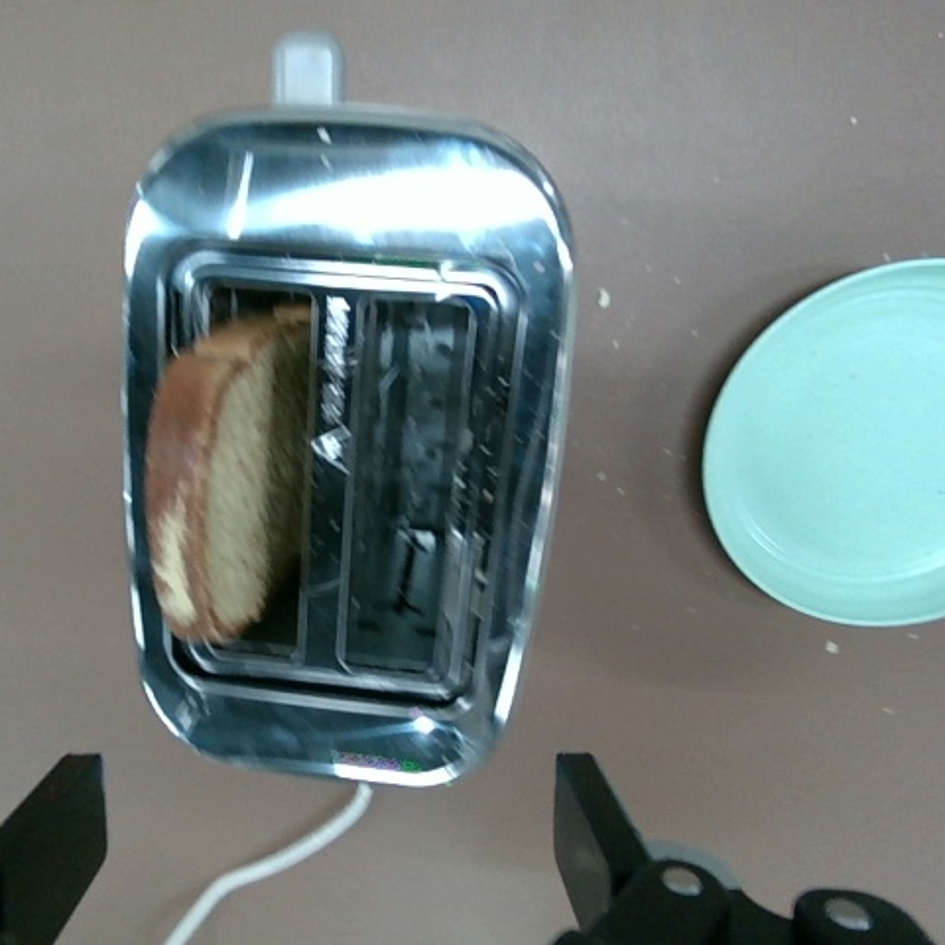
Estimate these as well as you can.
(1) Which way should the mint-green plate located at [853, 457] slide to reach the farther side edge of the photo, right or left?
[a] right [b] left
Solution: b
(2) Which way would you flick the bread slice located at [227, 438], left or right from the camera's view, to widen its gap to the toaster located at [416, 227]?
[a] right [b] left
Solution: b
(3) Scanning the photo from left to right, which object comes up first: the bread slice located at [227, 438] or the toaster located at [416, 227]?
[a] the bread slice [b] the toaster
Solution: a
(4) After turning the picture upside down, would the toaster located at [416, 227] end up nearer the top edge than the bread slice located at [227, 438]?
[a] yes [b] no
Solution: b
